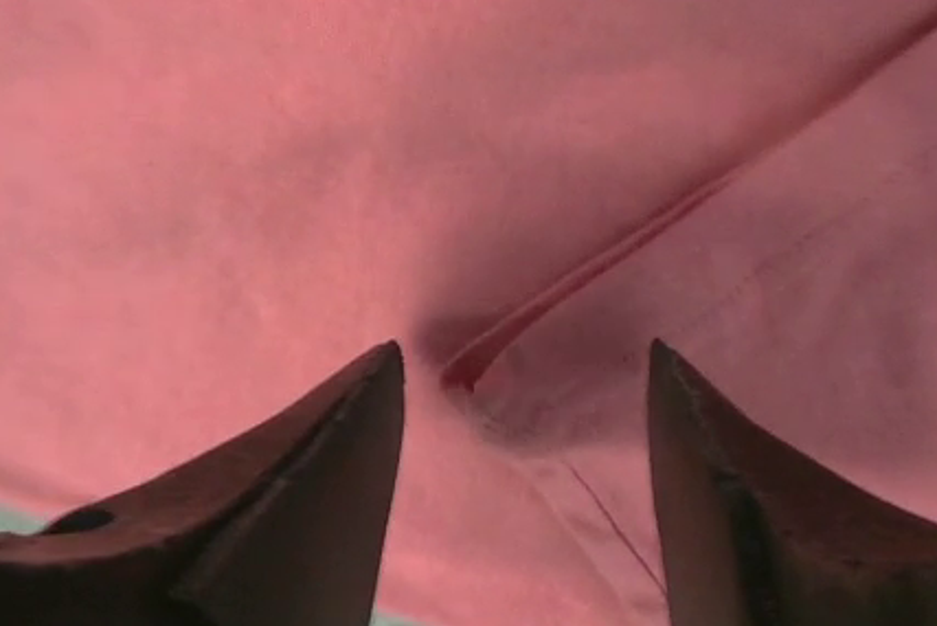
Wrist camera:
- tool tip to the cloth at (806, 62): 6.9 cm.
